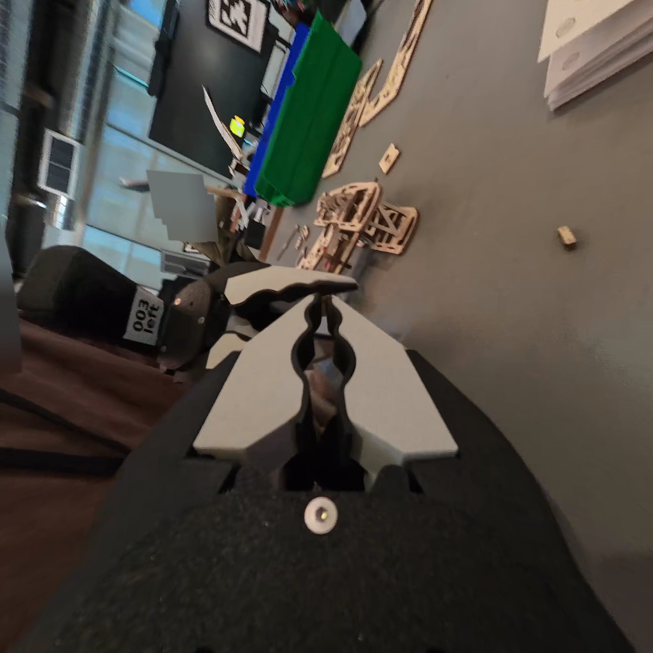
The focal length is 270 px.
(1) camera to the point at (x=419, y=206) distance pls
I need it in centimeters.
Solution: ~22.9 cm
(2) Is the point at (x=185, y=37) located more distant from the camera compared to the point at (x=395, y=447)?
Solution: yes
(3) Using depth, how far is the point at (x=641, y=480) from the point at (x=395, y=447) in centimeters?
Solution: ~8.6 cm
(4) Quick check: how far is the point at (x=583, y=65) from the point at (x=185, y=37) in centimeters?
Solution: ~437.8 cm
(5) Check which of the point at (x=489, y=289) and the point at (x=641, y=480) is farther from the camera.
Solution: the point at (x=489, y=289)
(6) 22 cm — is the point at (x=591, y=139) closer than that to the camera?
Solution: yes
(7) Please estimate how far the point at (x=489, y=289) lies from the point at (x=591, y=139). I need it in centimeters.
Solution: ~7.7 cm
